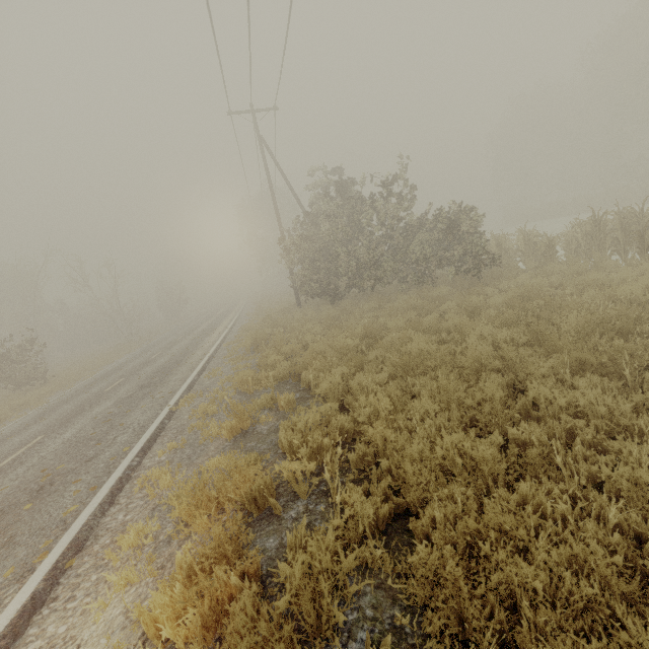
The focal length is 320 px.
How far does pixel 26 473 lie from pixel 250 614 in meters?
7.21

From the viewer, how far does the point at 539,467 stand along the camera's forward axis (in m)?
3.28

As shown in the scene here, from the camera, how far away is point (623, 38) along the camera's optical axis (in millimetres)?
26422

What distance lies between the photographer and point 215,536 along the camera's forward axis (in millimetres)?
3236

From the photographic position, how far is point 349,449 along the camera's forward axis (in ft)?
16.2

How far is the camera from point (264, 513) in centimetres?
395

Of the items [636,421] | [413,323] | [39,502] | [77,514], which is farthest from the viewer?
[413,323]

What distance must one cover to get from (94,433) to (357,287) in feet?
40.3

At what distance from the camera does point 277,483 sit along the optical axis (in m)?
4.03

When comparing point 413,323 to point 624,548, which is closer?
point 624,548

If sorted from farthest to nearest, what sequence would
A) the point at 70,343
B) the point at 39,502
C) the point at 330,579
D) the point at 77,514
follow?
the point at 70,343, the point at 39,502, the point at 77,514, the point at 330,579

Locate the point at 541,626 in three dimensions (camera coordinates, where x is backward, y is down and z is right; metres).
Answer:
(-2.08, 1.94, 1.39)

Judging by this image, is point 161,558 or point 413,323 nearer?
point 161,558

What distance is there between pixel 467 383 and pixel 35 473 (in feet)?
27.9

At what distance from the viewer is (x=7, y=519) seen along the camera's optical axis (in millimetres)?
5098

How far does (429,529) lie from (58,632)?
3.73 metres

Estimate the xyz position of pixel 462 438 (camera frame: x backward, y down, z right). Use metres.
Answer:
(-3.83, 1.35, 1.63)

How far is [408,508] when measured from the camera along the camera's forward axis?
3.64 m

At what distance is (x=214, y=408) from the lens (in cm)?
757

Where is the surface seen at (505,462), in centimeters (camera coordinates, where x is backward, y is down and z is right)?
(-358, 153, 200)

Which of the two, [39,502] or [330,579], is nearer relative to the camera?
[330,579]
